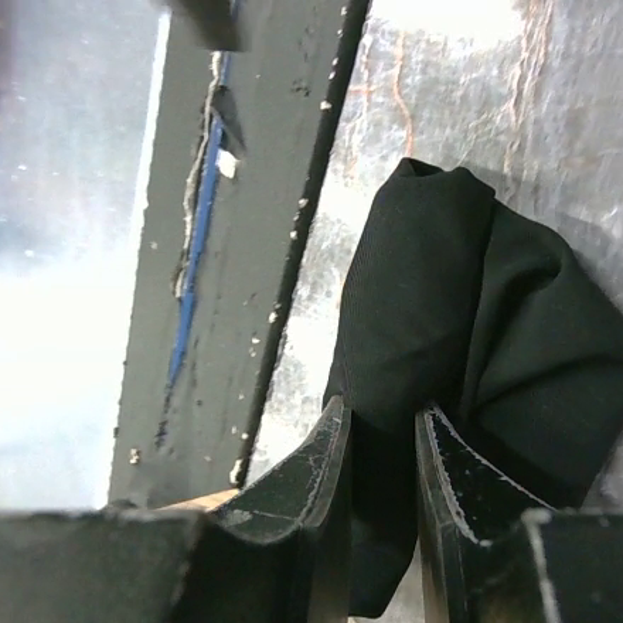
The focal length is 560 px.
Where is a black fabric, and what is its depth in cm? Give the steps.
Location: (473, 312)
Endpoints: (335, 352), (587, 489)
Apparent span = sqrt((587 - 335)^2 + (489 - 352)^2) = 287 px
True span ≈ 6.7 cm
Distance from the camera = focal length * true span / apparent span = 560 * 6.7 / 287 = 13.1 cm
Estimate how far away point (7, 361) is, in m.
0.476
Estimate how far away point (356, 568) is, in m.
0.139
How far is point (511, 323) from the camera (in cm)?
12.4
